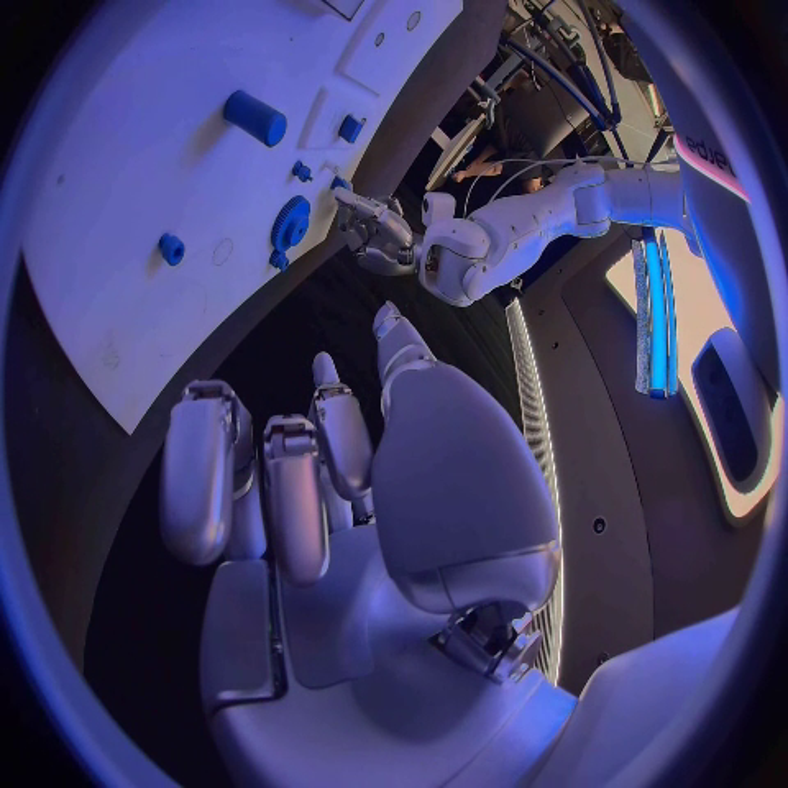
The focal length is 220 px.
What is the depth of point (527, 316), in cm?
231.4
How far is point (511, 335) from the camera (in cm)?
239.8
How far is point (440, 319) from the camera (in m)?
1.526
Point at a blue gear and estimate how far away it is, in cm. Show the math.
Position in the image: (291, 225)
Endpoints: (271, 259), (306, 199)
Size in the image = √((306 − 271)² + (259 − 199)²) = 69 px
Actual size ≈ 7.3 cm
Depth = focal length × actual size ÷ size in the image = 220 × 7.3 ÷ 69 = 23.3 cm
